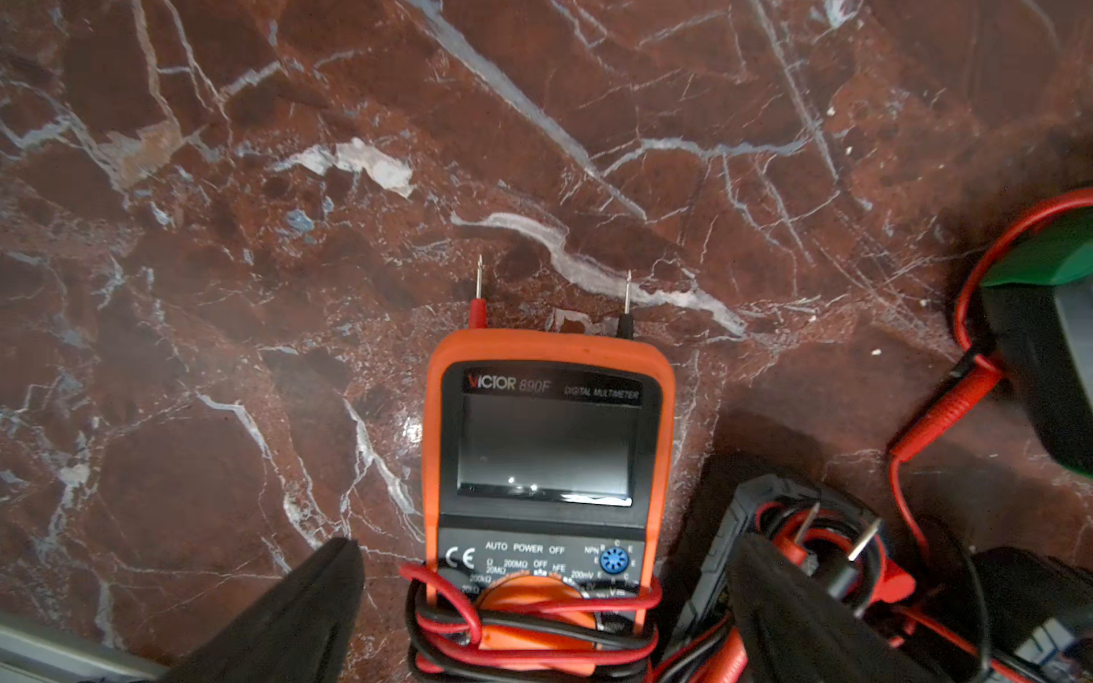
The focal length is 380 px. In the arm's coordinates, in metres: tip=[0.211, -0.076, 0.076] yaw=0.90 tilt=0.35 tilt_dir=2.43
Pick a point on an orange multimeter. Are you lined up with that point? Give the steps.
Orange multimeter: pixel (548, 411)
Where the gripper would land: (542, 492)
Gap right in the image: about 0.002 m
Gap up in the image: about 0.026 m
Image right, in the arm's axes = (cos(yaw), sin(yaw)) = (cos(0.90), sin(0.90)) = (0.622, 0.783)
Image up, in the arm's axes = (-sin(yaw), cos(yaw)) = (-0.783, 0.622)
Move = gap right * image right + gap up * image up = 0.002 * (0.622, 0.783) + 0.026 * (-0.783, 0.622) = (-0.019, 0.018) m
Target = tip + move = (0.211, -0.076) + (-0.019, 0.018) = (0.192, -0.058) m
Length of the move = sqrt((-0.019)^2 + 0.018^2) = 0.026 m
Lined up (within 0.02 m)? 0.026 >= 0.02, so no
